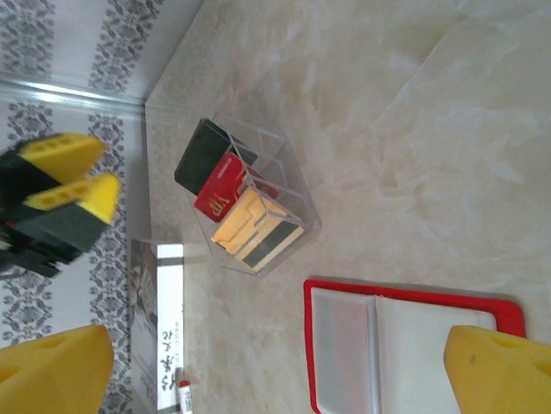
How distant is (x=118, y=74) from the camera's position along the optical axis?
2.225 feet

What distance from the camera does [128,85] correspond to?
717 millimetres

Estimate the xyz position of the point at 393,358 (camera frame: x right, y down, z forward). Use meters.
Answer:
(0.073, 0.094, 0.210)

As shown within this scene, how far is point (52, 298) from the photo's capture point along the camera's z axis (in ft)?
2.063

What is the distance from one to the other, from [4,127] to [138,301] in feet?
1.347

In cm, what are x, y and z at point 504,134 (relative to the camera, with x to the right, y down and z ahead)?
(11.3, -3.6, 16.9)

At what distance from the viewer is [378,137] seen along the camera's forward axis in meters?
0.232

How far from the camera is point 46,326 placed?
2.014 ft

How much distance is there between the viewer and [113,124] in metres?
0.756

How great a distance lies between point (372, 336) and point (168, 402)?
420mm

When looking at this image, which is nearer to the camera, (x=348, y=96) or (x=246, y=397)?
(x=348, y=96)

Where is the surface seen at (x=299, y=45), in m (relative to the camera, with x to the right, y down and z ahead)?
(0.021, -0.142, 0.304)

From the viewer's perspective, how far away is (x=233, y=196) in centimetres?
31.4

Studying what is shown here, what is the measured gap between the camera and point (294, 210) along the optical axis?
29.3 centimetres

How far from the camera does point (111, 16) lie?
53.1 centimetres

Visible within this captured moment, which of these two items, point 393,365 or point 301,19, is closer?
point 393,365

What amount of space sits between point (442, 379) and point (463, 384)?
0.120m

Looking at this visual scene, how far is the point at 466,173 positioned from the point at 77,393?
191 mm

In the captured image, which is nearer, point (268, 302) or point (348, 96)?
point (348, 96)

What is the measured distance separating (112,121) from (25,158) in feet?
1.644

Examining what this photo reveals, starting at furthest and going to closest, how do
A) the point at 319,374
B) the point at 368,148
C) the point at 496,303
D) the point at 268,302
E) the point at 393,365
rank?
the point at 268,302 → the point at 319,374 → the point at 368,148 → the point at 393,365 → the point at 496,303

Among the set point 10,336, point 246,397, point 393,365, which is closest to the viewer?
point 393,365

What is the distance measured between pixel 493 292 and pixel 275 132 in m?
0.225
